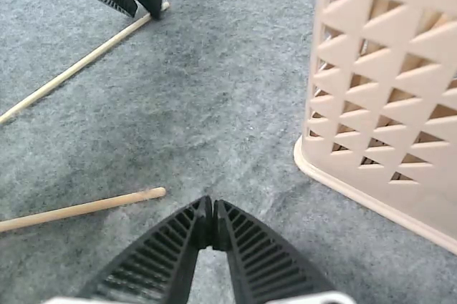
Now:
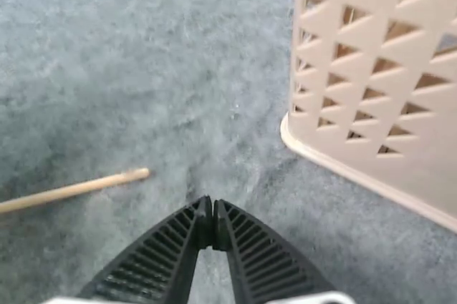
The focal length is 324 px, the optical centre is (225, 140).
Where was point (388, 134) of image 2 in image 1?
[402, 162]
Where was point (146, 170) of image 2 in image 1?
[162, 189]
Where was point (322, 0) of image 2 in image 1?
[340, 33]
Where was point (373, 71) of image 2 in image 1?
[388, 101]
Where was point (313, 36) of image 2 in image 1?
[329, 66]
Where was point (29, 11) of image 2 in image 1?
[54, 33]
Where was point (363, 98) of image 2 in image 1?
[377, 126]
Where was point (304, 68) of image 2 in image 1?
[319, 95]
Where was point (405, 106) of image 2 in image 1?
[419, 136]
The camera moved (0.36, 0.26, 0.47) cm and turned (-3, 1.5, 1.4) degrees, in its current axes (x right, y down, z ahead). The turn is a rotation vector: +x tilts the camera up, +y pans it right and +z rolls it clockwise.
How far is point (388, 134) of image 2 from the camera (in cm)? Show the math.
In image 1: (402, 162)
Lens distortion: small
Without the rotation = (402, 162) rotated by (3, -1.5, -1.4) degrees = (391, 141)
Parallax in y = 141 − 134 = 7 px, too small to triangulate
Estimated depth ≈ 14.1 cm
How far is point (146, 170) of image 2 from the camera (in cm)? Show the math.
In image 1: (162, 189)
Lens distortion: small
Without the rotation = (162, 189) rotated by (3, -1.5, -1.4) degrees = (155, 174)
Parallax in x = 155 − 146 = 9 px, too small to triangulate
Estimated depth ≈ 19.2 cm
